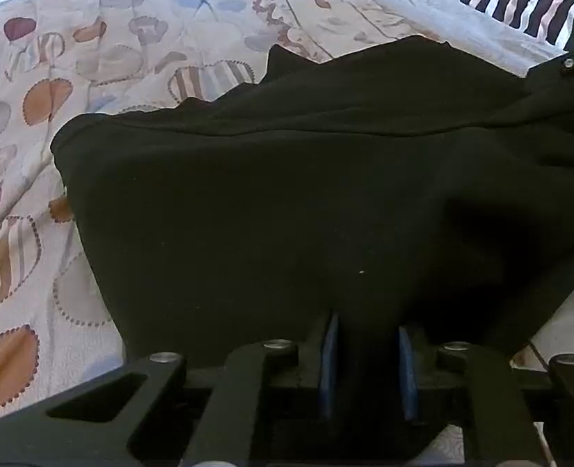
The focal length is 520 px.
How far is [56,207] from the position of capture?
35.2 centimetres

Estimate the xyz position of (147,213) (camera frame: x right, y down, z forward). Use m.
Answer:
(-0.071, -0.009, 0.260)

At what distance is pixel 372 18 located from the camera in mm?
486

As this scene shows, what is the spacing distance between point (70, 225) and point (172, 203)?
13.0 cm

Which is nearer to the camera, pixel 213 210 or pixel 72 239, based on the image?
pixel 213 210

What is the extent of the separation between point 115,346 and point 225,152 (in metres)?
0.116

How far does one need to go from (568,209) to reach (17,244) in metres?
0.337

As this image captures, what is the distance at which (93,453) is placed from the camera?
0.068 m

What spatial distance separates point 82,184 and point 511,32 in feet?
1.453

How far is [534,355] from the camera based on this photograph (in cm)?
18.0

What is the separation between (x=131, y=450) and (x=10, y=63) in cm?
56.9

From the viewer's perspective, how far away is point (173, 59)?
1.628 feet

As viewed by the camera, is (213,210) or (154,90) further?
(154,90)

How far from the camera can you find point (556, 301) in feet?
0.607

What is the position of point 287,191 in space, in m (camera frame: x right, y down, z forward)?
(0.000, -0.019, 0.239)

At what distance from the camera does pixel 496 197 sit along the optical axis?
18.2 centimetres

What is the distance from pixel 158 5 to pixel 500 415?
0.623m

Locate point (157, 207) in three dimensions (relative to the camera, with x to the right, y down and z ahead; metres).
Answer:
(-0.066, -0.013, 0.258)

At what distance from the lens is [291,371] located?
0.105 meters

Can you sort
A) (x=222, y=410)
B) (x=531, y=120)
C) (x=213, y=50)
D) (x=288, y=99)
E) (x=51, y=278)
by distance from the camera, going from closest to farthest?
(x=222, y=410) < (x=531, y=120) < (x=51, y=278) < (x=288, y=99) < (x=213, y=50)

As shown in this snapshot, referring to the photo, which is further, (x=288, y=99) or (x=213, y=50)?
(x=213, y=50)

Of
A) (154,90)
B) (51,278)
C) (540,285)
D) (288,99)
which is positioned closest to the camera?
(540,285)

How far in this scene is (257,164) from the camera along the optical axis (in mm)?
251
